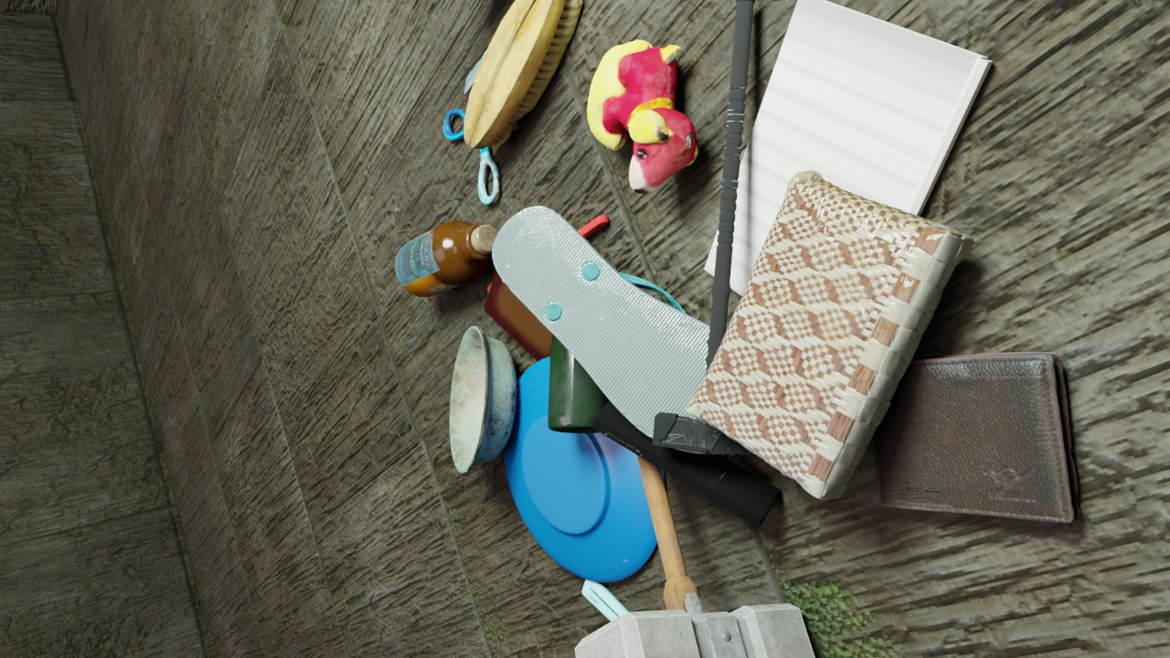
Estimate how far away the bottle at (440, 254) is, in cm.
90.5
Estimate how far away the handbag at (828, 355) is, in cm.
54.0
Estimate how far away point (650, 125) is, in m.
0.628
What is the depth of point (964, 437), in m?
0.490
